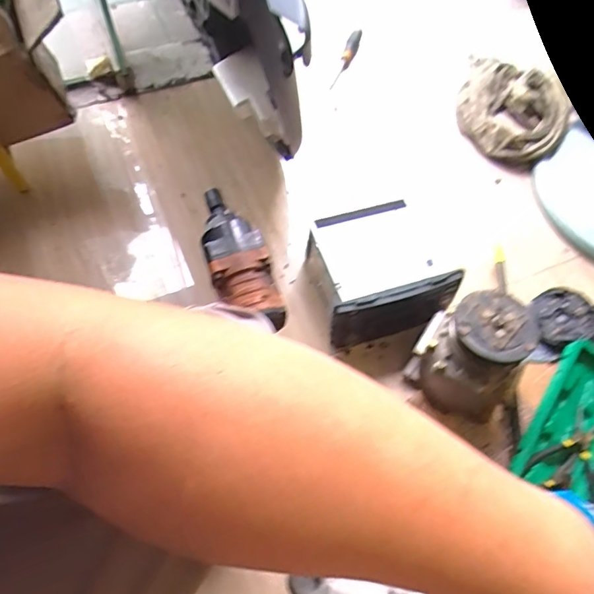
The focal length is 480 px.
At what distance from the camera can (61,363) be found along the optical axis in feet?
0.536

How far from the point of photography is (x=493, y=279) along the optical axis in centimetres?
82.7

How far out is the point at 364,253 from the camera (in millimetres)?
776

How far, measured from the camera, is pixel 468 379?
65.5 centimetres

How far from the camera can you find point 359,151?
105.5 cm

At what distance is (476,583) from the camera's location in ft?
0.593

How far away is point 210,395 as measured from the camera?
6.65 inches

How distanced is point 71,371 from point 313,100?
39.90 inches

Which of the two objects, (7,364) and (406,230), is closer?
(7,364)

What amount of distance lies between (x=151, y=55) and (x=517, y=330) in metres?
1.035

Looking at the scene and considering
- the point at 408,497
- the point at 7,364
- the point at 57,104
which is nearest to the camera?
the point at 7,364

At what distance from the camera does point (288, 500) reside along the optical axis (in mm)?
169

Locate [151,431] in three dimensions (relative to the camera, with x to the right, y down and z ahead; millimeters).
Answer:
(-49, 46, 163)

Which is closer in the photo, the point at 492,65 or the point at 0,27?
the point at 0,27

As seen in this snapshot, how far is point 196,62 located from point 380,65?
0.457 m

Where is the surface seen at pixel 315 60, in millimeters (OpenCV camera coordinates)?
(41, -534, 1087)

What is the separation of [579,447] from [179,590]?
652mm

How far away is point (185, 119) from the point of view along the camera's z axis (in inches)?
42.27

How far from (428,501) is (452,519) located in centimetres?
1.1

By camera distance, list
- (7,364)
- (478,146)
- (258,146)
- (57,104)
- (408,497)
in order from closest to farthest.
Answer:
1. (7,364)
2. (408,497)
3. (57,104)
4. (258,146)
5. (478,146)

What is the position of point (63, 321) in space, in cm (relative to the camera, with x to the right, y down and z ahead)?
(-8.2, 0.9, 17.0)

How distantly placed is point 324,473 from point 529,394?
28.12 inches

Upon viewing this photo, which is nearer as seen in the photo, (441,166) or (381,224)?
(381,224)
